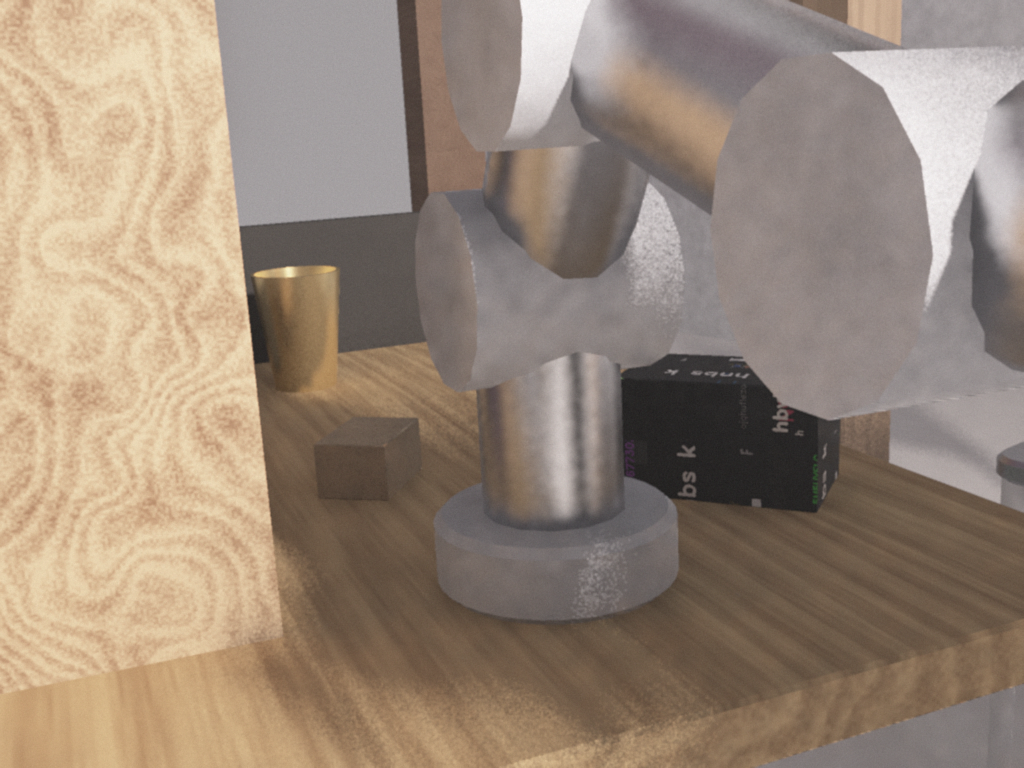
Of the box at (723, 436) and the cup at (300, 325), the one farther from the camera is the cup.
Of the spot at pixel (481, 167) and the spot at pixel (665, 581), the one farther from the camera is the spot at pixel (481, 167).
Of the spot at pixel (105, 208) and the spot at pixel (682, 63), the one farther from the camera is the spot at pixel (105, 208).
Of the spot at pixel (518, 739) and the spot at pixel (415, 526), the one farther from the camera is the spot at pixel (415, 526).
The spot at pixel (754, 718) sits 41.1 cm from the camera.
